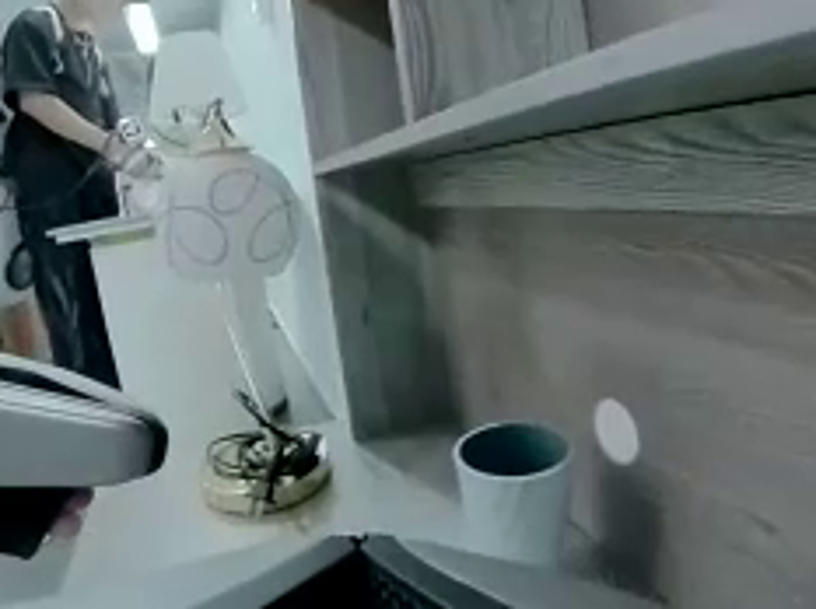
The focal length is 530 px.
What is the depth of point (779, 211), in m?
0.203
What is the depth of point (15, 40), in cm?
126.1
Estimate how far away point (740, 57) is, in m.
0.110
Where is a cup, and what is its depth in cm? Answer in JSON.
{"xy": [495, 516], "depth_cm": 33.0}
